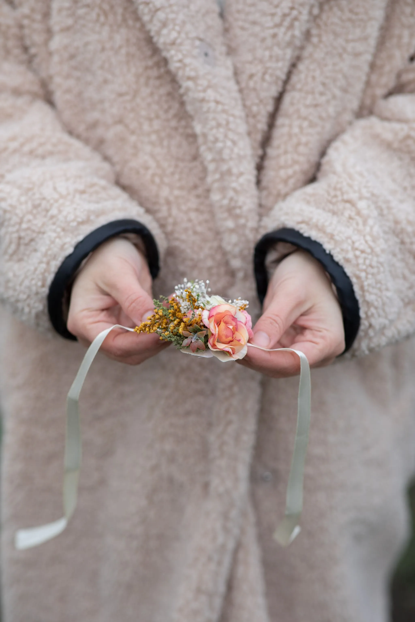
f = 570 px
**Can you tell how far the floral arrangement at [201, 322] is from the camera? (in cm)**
44.0 cm, roughly.

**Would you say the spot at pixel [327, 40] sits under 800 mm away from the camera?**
yep

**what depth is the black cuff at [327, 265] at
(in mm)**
It's roughly 496 mm from the lens.

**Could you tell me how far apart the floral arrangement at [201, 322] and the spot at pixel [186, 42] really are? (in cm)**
26.0 cm or so.

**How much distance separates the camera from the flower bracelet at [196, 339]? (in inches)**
I'd say 17.5 in.

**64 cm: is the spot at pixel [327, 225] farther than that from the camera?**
nope

